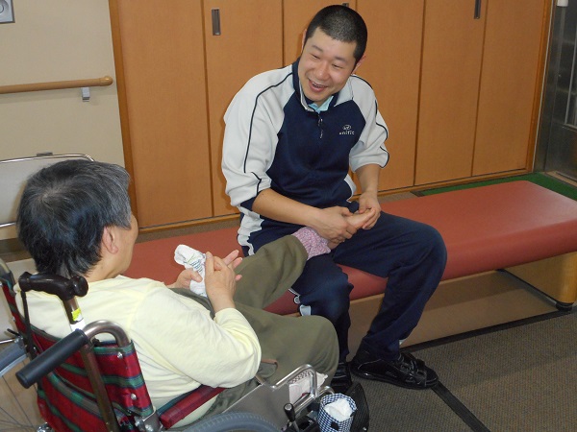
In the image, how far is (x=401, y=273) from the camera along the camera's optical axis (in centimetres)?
223

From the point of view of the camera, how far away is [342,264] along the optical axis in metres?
2.34

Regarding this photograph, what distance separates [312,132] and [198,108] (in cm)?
142

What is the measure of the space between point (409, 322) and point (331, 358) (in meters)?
0.54

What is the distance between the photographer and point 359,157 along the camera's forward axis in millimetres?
2475

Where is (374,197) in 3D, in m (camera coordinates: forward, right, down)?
(2.35, 0.30, -0.06)

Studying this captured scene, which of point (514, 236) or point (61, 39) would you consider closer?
point (514, 236)

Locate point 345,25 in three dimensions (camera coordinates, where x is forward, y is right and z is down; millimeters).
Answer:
(2105, 177, -590)

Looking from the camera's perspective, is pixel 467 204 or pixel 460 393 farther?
pixel 467 204

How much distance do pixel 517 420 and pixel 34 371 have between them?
1625mm

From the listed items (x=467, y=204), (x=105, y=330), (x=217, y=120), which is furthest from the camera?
(x=217, y=120)

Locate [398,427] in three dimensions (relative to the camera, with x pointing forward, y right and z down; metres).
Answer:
(2.14, 0.35, 0.67)

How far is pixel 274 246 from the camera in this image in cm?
204

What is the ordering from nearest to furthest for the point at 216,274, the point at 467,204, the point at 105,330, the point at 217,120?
the point at 105,330
the point at 216,274
the point at 467,204
the point at 217,120

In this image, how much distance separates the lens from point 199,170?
3643mm

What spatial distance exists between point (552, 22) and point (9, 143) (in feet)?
10.4

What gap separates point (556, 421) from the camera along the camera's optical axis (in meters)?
2.16

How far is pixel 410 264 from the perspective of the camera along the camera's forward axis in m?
2.23

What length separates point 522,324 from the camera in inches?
107

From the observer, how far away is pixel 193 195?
369 cm

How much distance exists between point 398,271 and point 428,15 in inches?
83.1

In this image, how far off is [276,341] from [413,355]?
94cm

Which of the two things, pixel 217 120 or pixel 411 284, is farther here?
pixel 217 120
